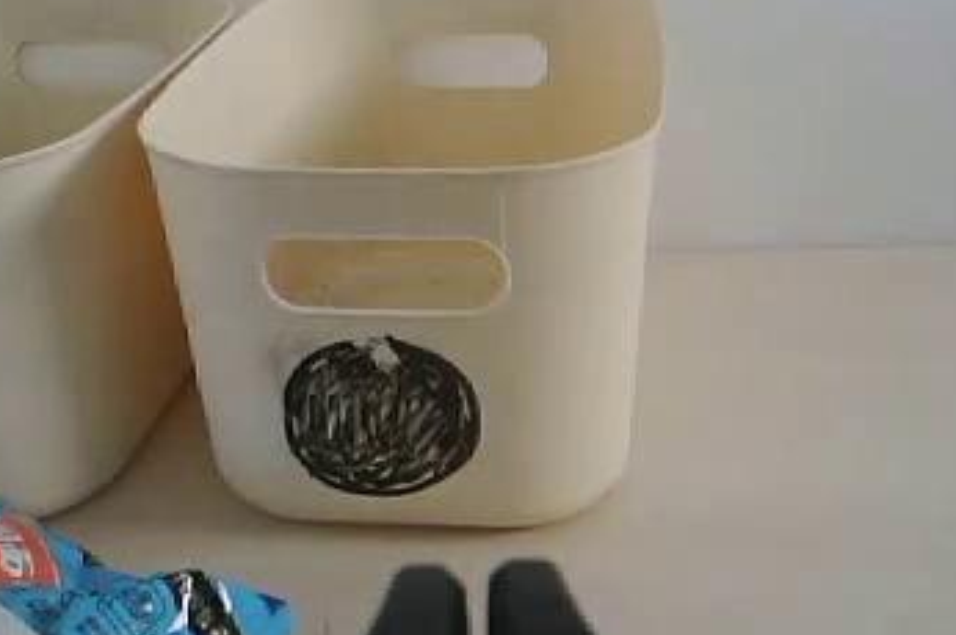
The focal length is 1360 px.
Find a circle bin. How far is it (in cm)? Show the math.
Location: (424, 349)
Opposite edges: (172, 254), (645, 254)
Size in the image = 645 − 172 = 473 px
Physical size ≈ 15.7 cm
Distance = focal length × physical size / size in the image = 1360 × 15.7 / 473 = 45.1 cm
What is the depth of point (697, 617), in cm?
44.4
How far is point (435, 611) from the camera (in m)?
0.105
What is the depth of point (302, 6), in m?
0.612
